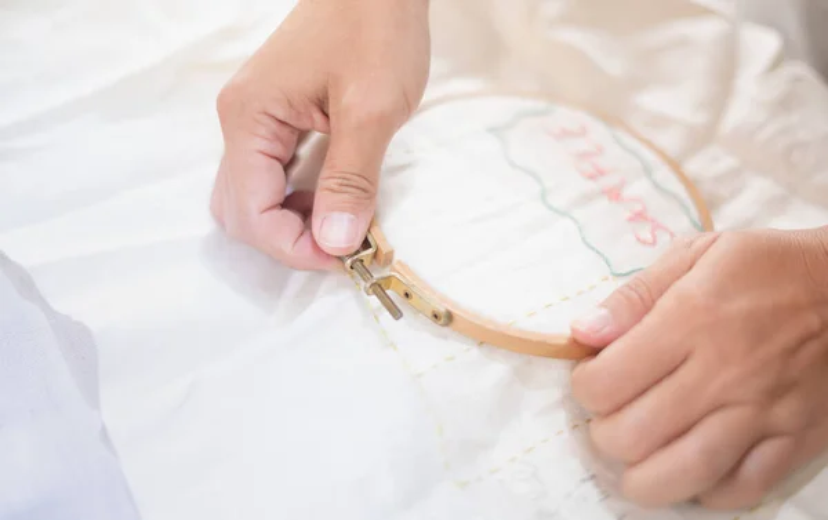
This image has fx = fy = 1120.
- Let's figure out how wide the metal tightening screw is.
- 0.4 cm
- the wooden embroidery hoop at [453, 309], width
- 11.3 cm
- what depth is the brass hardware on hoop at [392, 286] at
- 39.8 cm
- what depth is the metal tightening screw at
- 39.2 cm
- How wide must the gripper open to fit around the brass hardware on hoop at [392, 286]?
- 1.2 cm
